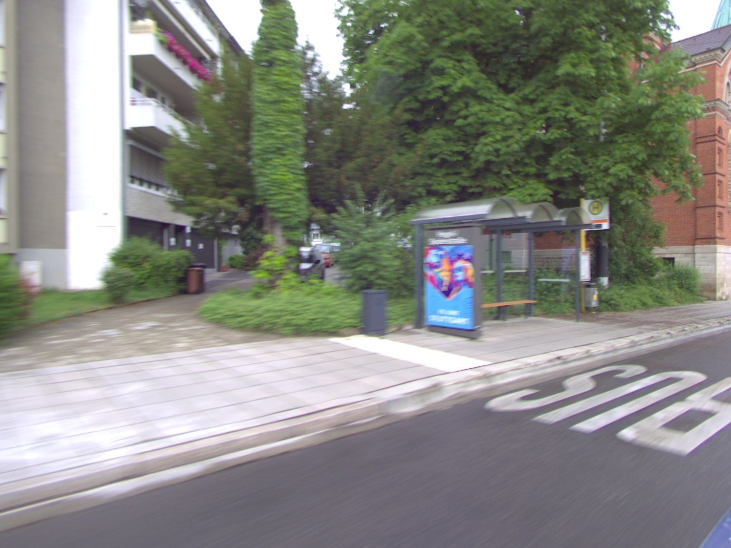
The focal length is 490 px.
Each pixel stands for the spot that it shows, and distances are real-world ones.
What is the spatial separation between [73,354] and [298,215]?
5.76 metres

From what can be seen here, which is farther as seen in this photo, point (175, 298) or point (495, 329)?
point (175, 298)

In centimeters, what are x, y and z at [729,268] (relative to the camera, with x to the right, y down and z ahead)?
(1732, -25, 2331)

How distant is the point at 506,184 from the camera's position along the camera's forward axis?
50.4 ft

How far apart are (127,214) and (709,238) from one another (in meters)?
25.7

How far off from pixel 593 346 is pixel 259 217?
9148 millimetres

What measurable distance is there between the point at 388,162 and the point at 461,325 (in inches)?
218

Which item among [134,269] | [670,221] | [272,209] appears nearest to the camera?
[272,209]

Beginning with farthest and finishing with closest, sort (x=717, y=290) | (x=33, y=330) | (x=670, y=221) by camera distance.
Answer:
(x=717, y=290) > (x=670, y=221) > (x=33, y=330)

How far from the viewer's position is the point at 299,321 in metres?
9.37

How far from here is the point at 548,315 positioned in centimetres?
1341

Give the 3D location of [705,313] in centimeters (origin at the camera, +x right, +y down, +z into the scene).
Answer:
(1045, 117, 1503)

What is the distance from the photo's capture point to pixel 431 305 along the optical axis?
33.4 feet

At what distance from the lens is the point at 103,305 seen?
12.8m

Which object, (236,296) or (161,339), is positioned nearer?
(161,339)

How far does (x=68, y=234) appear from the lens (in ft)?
60.5

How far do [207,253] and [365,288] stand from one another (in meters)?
18.5

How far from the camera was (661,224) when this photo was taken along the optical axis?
2034 cm

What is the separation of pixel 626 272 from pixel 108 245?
20442mm

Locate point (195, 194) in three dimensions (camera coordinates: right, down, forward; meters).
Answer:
(-4.52, -2.02, 12.77)

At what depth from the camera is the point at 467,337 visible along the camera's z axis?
940cm

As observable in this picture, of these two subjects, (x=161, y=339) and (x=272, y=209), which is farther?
(x=272, y=209)

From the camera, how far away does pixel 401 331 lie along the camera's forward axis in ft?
32.3
